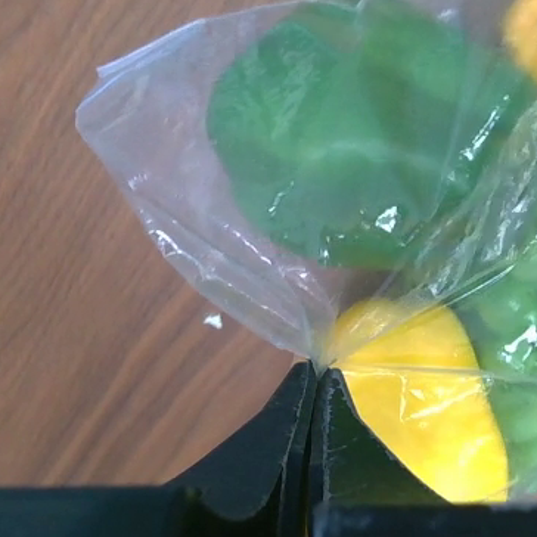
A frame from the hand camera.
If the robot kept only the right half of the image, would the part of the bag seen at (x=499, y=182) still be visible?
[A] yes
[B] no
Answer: A
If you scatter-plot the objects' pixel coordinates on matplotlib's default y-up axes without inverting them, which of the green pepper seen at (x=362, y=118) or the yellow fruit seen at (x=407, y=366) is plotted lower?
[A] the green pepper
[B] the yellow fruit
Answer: A
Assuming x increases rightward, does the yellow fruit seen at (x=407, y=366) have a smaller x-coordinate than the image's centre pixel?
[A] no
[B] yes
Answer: A
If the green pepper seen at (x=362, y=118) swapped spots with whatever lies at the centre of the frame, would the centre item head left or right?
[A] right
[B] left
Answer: A
